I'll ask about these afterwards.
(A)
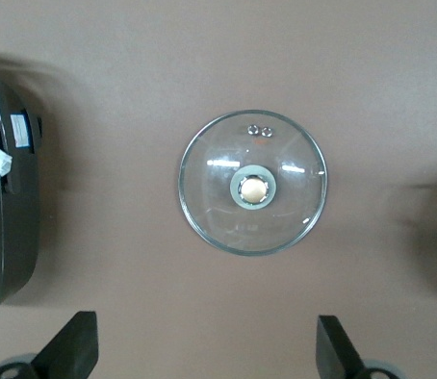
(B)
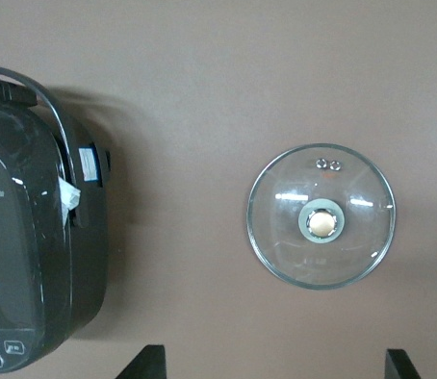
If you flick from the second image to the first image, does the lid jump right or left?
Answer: left
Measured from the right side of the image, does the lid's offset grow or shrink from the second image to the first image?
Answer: grow
